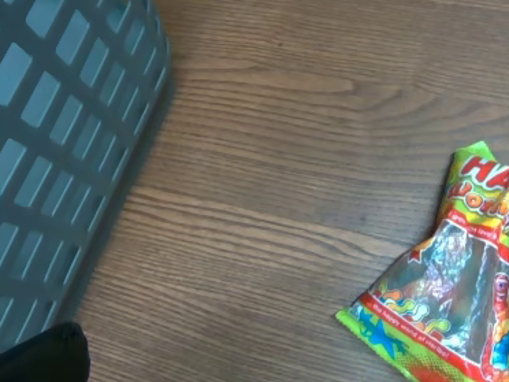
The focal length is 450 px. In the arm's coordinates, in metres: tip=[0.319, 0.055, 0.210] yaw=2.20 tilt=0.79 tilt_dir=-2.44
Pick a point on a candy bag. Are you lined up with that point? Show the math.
Candy bag: at (454, 315)
Going straight down, the gripper lands at: (339, 347)
Offset right in the image ≈ 0.072 m
Offset up in the image ≈ 0.018 m
Image right, in the arm's axes = (cos(yaw), sin(yaw)) = (cos(2.20), sin(2.20)) = (-0.589, 0.808)
Image up, in the arm's axes = (-sin(yaw), cos(yaw)) = (-0.808, -0.589)
Move = offset right · image right + offset up · image up = 0.072 · (-0.589, 0.808) + 0.018 · (-0.808, -0.589) = (-0.057, 0.048) m
Goal = tip + move = (0.319, 0.055) + (-0.057, 0.048) = (0.262, 0.103) m
Distance to move = √((-0.057)² + 0.048²) = 0.075 m
Lined up (within 0.02 m)? 0.075 ≥ 0.02, so no
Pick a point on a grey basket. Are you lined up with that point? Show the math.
Grey basket: at (22, 51)
Going straight down, the gripper lands at: (339, 347)
Offset right in the image ≈ -0.135 m
Offset up in the image ≈ 0.124 m
Image right, in the arm's axes = (cos(yaw), sin(yaw)) = (cos(2.20), sin(2.20)) = (-0.589, 0.808)
Image up, in the arm's axes = (-sin(yaw), cos(yaw)) = (-0.808, -0.589)
Move = offset right · image right + offset up · image up = -0.135 · (-0.589, 0.808) + 0.124 · (-0.808, -0.589) = (-0.021, -0.182) m
Goal = tip + move = (0.319, 0.055) + (-0.021, -0.182) = (0.298, -0.127) m
Distance to move = √((-0.021)² + (-0.182)²) = 0.183 m
Lined up (within 0.02 m)? 0.183 ≥ 0.02, so no
